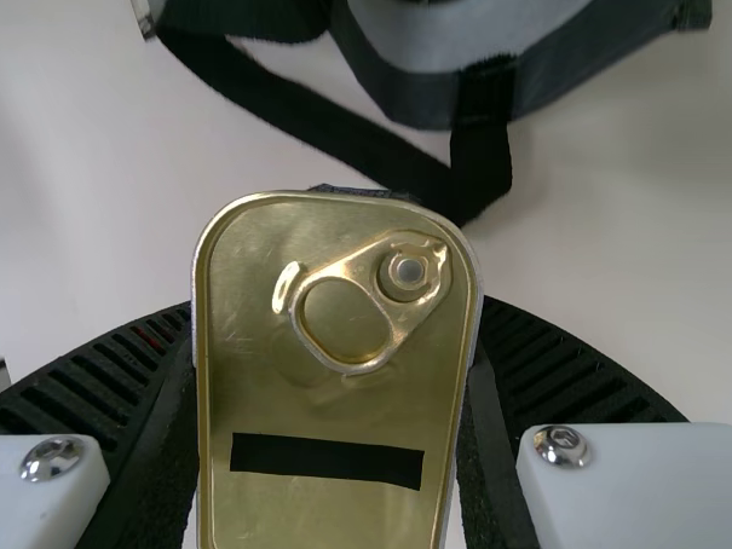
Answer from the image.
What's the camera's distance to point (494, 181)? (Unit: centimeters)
Approx. 21.7 centimeters.

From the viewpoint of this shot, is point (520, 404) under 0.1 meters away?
Yes.

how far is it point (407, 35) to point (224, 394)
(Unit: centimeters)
Approx. 19.6 centimeters.

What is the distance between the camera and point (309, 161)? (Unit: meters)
Approx. 0.233 meters.

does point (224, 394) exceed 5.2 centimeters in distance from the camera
Yes.

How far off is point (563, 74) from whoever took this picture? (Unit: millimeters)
Approx. 174 millimeters.

